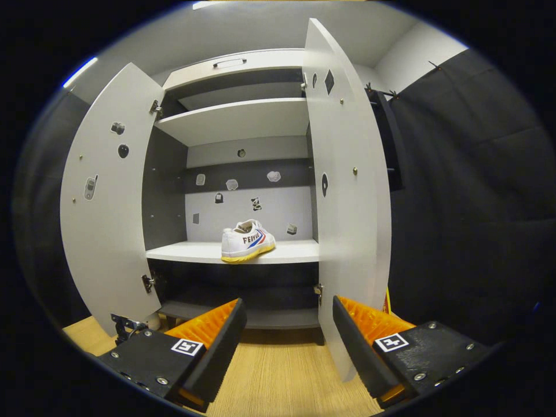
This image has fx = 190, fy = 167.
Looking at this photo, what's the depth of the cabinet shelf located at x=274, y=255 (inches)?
It's about 15.6 in away.

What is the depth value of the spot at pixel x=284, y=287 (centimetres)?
57.8 cm or so.

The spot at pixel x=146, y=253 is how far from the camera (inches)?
Close to 15.9 in.

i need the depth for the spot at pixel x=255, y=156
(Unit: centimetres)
Approximately 68.8 cm.

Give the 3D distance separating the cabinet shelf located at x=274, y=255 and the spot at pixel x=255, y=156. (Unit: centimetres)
Close to 46.2 cm.

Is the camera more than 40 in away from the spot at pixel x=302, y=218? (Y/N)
N

